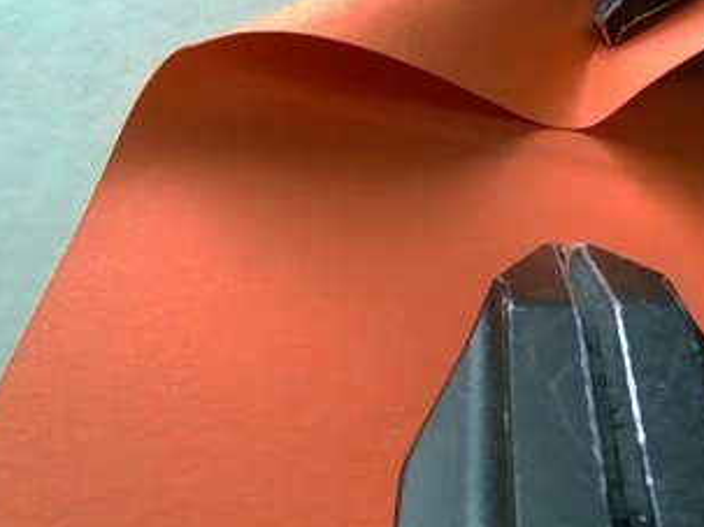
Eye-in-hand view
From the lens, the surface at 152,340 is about 3.8 inches away.
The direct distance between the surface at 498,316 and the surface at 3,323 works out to 2.1 inches.
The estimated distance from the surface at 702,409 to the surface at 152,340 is 2.2 inches.
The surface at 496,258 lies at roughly 4.1 inches from the camera.
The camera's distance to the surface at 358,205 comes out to 4.2 inches.
